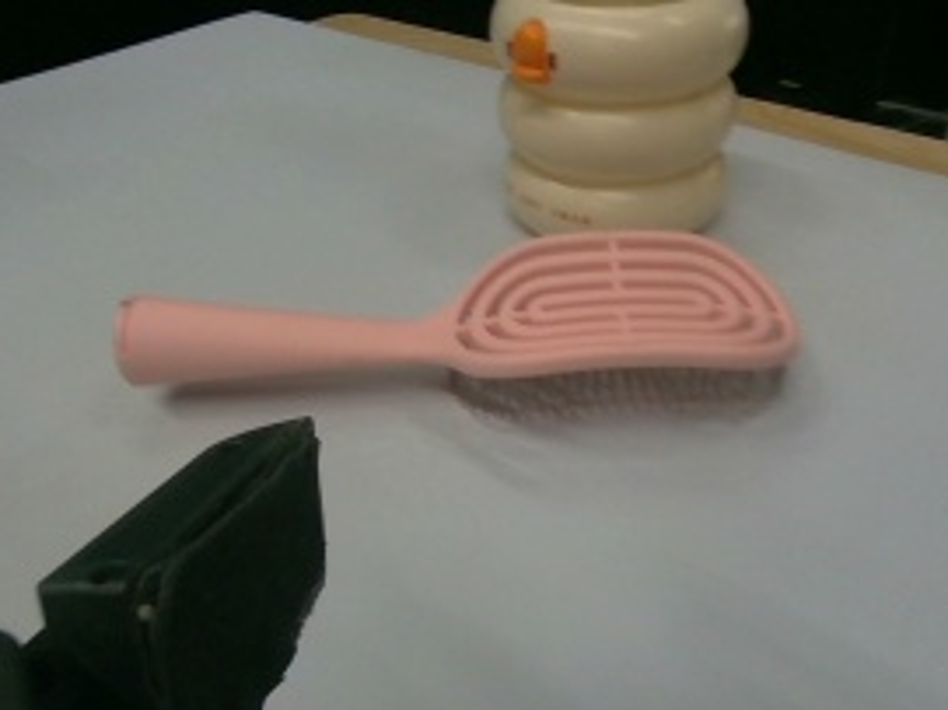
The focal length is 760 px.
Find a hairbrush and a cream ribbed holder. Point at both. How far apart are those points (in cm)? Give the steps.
Hairbrush: at (624, 320), depth ≈ 24.2 cm
Cream ribbed holder: at (613, 92), depth ≈ 28.5 cm
Gap across the image ≈ 9.1 cm
Depth gap = 28.5 − 24.2 = 4.3 cm
Total distance = √(gap across the image² + depth gap²) = √(9.1² + 4.3²) = 10.1 cm
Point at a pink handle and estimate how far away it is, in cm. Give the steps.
Pixel: (187, 341)
Edge pixels: (117, 341), (435, 341)
Apparent size = 435 − 117 = 318 px
Physical size ≈ 10.1 cm
Depth = focal length × physical size / apparent size = 760 × 10.1 / 318 = 24.1 cm
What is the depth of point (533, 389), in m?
0.269
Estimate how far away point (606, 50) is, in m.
0.275
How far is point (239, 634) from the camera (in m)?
0.071
